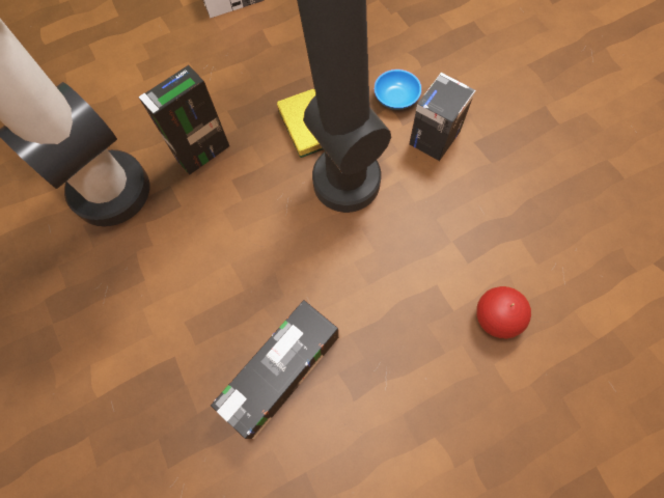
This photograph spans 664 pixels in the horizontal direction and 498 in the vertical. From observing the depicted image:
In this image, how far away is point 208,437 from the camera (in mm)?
694

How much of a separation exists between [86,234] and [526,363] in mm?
735

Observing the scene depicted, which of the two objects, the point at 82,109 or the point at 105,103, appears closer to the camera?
the point at 82,109

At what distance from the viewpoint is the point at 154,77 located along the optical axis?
3.074ft

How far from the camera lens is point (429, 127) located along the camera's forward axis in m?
0.790

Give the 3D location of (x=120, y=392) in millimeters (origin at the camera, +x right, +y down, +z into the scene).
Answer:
(-314, 214, 720)

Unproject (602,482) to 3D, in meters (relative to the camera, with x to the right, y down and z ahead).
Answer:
(0.368, 0.318, 0.659)

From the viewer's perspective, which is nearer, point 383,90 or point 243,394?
point 243,394

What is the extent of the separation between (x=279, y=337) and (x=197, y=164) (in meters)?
0.360

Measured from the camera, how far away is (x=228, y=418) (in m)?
0.637

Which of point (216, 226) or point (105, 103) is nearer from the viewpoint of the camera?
point (216, 226)

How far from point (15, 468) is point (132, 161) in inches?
19.42

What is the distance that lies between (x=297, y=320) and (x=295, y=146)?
1.105ft

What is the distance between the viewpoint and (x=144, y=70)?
0.944 metres

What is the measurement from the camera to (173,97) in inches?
27.72

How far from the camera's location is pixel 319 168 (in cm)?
81.2

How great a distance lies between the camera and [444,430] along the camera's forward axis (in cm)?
68.9
